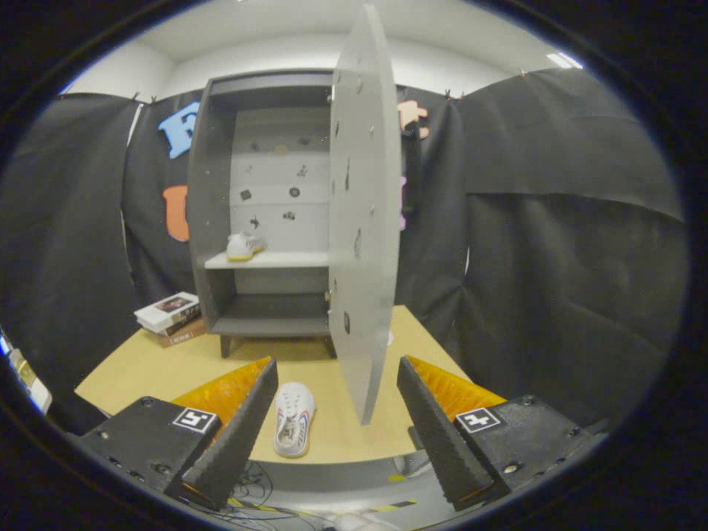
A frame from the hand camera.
The distance from the camera to the table at [164, 369] is 18.9 in.
In the comparison between the grey shoe cabinet at [209, 221] and the spot at [154, 163], the closer to the camera is the grey shoe cabinet at [209, 221].
The distance from the camera to the spot at [408, 268] is 49.1 in.
Between the spot at [532, 251] and the spot at [484, 417], the one lying at greater depth is the spot at [532, 251].
Of the spot at [292, 196] and the spot at [438, 142], nearest the camera position is the spot at [292, 196].
Taking depth into account, the table at [164, 369] and the grey shoe cabinet at [209, 221] are 20.5 in apart.
The spot at [189, 365] lies at roughly 20.8 in from the camera.
The spot at [154, 163] and the spot at [189, 365] are 41.3 in apart.
